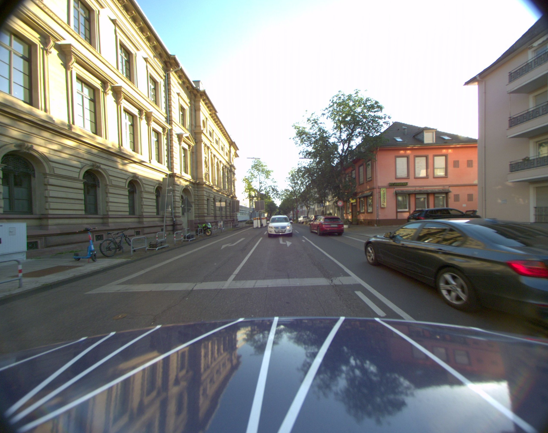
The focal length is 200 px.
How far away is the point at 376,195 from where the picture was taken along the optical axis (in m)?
20.6

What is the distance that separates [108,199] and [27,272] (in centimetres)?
652

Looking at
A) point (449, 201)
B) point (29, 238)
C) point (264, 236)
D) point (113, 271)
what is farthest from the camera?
point (449, 201)

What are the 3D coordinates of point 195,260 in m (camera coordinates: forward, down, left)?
(8.06, 1.81, 3.22)

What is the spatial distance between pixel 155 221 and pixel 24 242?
28.9ft

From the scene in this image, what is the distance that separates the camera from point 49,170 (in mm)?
8867

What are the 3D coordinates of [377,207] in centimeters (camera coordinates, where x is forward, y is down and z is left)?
(2050, -88, -1098)

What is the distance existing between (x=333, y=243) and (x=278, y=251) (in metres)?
3.99

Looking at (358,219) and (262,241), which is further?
(358,219)

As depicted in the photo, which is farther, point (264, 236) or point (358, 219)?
point (358, 219)

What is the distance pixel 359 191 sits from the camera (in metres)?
24.4

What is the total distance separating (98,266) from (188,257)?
2990mm

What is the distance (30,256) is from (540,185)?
2546 cm

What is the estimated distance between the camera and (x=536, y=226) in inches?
441

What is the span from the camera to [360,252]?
8.46 metres

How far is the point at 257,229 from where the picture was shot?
87.2ft

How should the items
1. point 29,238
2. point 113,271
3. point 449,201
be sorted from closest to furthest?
point 113,271, point 29,238, point 449,201

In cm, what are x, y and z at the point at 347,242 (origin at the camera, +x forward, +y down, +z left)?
(1160, 158, -441)

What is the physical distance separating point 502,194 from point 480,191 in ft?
4.98

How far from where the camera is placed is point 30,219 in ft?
27.3

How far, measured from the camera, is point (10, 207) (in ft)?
26.0

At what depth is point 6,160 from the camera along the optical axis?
8197 millimetres

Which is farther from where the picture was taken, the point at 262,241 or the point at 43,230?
the point at 262,241
